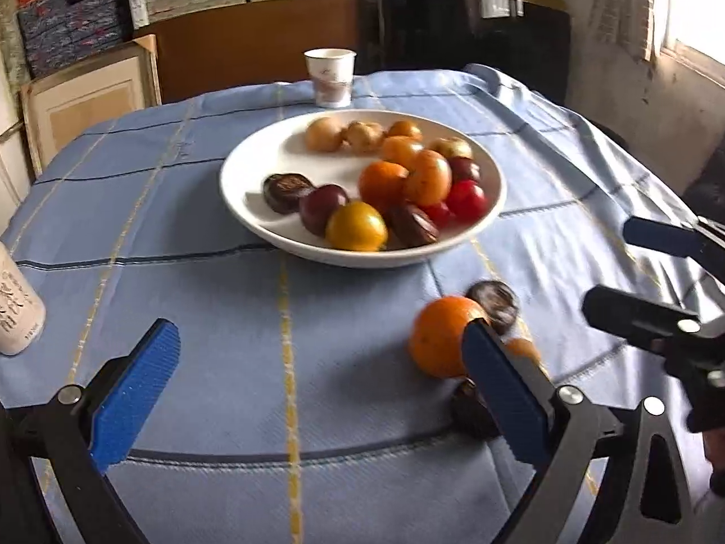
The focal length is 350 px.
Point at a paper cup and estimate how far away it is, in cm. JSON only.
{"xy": [331, 76], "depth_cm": 47.9}
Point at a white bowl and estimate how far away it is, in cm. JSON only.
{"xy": [247, 171], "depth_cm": 32.9}
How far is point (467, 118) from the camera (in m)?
0.47
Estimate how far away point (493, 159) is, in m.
0.30
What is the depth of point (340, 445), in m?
0.16
